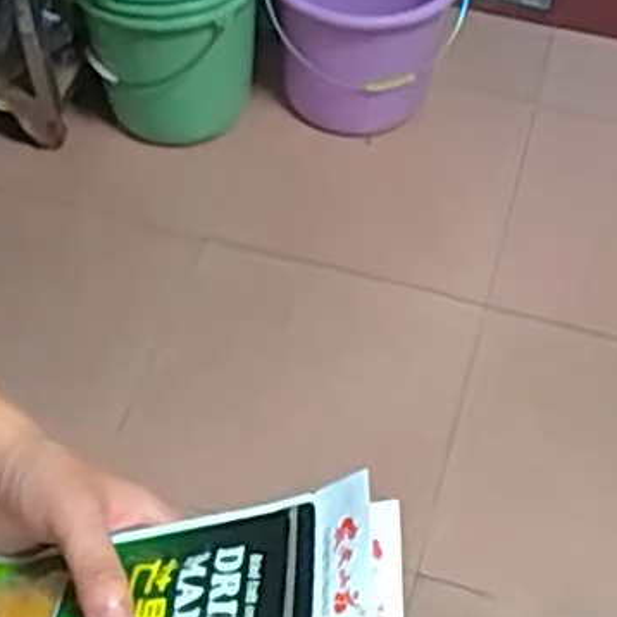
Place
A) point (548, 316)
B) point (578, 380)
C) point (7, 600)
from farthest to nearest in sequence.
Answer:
point (548, 316) > point (578, 380) > point (7, 600)

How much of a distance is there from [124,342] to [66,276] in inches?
6.87

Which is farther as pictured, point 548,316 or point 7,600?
point 548,316

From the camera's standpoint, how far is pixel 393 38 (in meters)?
1.754

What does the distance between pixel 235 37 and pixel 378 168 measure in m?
0.350

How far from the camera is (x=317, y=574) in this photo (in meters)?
0.448

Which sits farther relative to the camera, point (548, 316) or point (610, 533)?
point (548, 316)

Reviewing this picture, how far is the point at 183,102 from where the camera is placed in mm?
1812

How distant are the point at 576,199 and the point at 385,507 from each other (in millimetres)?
1549

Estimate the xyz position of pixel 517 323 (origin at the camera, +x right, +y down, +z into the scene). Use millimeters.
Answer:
(340, 25, 1738)

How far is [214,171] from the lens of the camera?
1.907 meters

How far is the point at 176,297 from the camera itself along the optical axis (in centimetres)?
175.0

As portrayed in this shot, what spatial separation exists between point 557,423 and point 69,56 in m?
0.987

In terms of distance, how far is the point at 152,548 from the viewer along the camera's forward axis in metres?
0.491

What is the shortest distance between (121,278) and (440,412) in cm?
58.0

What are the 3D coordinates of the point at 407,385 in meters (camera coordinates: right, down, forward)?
(0.152, 0.119, 1.641)

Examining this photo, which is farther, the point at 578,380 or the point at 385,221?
the point at 385,221

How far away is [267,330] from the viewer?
169.4cm

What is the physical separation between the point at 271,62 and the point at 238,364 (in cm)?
59.4

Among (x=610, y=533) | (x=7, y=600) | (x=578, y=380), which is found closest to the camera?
(x=7, y=600)

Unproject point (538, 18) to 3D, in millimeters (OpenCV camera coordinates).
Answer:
(468, -591, 2208)

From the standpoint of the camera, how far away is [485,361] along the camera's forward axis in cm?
167.1

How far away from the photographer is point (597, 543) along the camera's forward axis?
1.477 metres
